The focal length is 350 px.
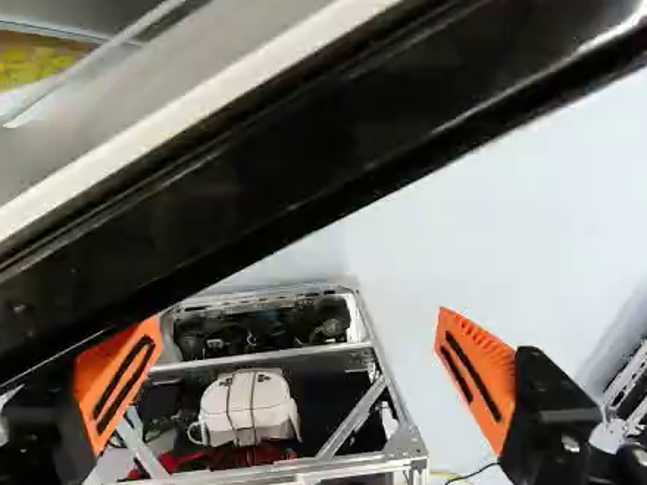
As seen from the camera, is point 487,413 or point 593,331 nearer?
point 487,413

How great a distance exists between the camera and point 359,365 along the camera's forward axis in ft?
2.480

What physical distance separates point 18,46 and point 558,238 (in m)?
1.345

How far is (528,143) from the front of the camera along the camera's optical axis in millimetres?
937

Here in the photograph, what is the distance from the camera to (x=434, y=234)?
1.011 m

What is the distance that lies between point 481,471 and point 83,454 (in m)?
1.833

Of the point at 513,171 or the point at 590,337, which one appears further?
the point at 590,337

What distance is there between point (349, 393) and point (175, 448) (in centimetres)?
34.7

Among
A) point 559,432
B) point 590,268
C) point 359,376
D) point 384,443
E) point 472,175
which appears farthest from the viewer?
point 590,268

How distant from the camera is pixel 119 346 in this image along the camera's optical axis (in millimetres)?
139

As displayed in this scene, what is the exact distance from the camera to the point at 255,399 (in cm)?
62.0

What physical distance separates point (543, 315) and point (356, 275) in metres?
0.647

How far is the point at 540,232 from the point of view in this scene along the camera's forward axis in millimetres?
1059

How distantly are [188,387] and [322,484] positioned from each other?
312mm

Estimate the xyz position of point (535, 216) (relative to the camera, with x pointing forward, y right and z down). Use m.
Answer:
(1.034, 0.590, -0.070)

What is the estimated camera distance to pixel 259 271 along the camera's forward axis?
100.0 centimetres

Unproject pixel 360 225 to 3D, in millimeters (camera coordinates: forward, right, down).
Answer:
(971, 100, -43)

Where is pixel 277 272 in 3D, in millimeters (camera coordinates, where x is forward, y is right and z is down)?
(998, -133, 90)

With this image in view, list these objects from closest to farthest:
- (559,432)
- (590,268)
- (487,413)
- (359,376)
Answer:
(559,432), (487,413), (359,376), (590,268)

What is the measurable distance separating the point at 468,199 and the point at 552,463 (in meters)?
0.952

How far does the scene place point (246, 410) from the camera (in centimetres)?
60.5

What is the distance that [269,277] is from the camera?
1.002 meters
